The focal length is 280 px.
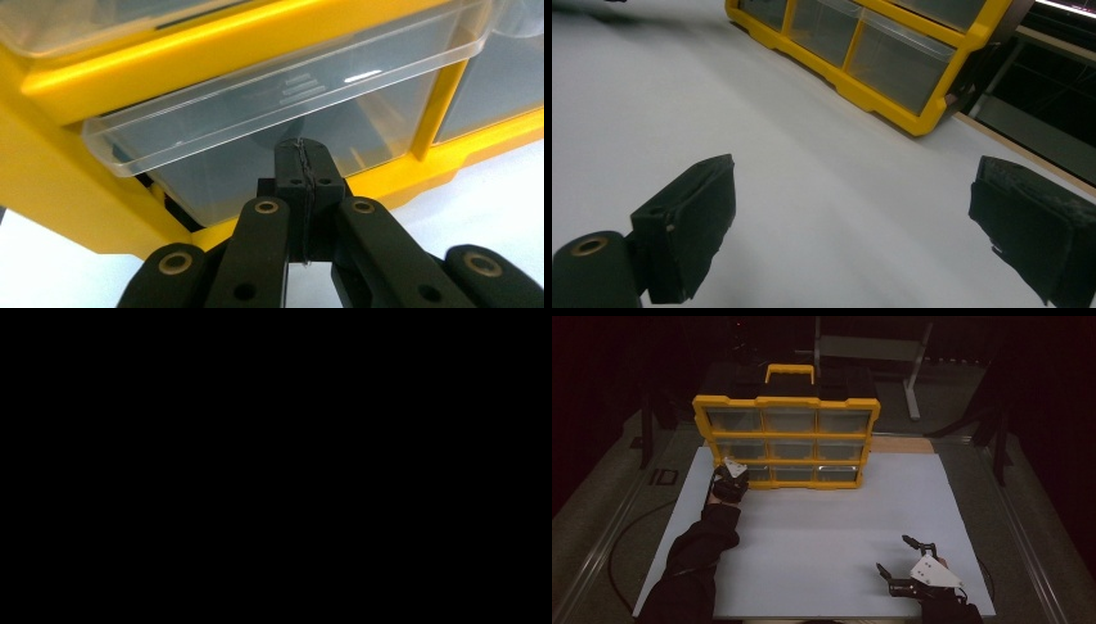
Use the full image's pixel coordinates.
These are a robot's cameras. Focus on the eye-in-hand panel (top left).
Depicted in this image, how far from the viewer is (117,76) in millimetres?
61

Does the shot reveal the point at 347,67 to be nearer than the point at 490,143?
Yes

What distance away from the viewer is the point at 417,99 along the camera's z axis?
0.357ft

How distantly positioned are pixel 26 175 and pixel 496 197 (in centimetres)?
19.3

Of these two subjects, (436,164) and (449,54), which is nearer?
(449,54)

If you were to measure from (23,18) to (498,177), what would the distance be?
0.662 ft

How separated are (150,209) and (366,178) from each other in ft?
0.320

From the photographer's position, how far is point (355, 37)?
0.073m

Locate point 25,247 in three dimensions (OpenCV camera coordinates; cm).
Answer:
(-15.2, 5.7, 17.0)

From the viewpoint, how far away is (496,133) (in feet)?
0.464

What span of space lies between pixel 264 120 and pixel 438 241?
113 millimetres

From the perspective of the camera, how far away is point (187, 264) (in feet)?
0.189

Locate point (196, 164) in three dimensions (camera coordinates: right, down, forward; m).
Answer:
(-0.028, 0.004, 0.101)

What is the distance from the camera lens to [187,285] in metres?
0.051

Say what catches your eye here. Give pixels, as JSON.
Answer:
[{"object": "clear drawer", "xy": [270, 116]}]

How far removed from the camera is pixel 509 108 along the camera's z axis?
0.442ft

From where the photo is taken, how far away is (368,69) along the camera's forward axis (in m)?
0.078

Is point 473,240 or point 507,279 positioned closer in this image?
point 507,279
